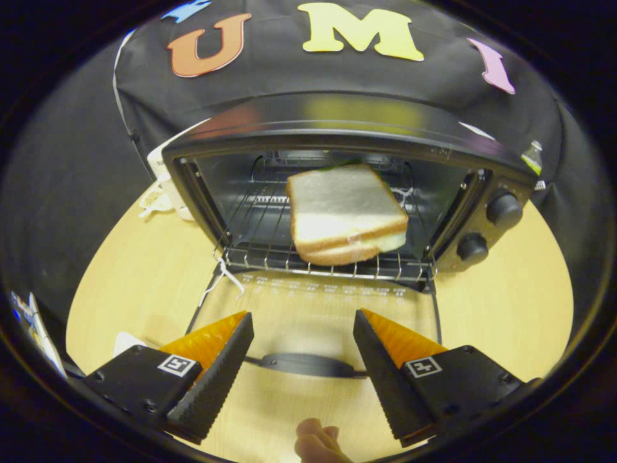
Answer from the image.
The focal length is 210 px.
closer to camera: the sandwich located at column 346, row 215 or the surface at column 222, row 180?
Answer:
The sandwich located at column 346, row 215
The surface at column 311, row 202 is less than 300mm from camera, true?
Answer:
Yep
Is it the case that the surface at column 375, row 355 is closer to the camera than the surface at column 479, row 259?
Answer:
Yep
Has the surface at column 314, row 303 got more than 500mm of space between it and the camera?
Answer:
Nope
